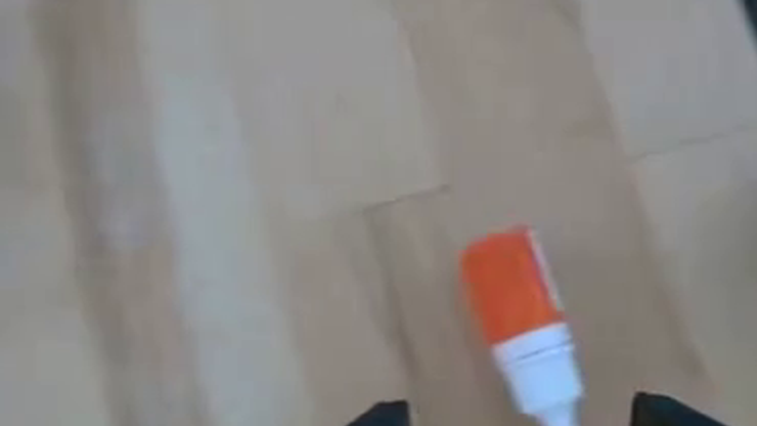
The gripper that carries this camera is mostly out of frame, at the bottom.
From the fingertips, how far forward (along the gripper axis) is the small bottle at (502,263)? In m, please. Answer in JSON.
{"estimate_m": 0.052}
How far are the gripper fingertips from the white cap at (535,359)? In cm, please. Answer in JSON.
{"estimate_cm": 3.9}
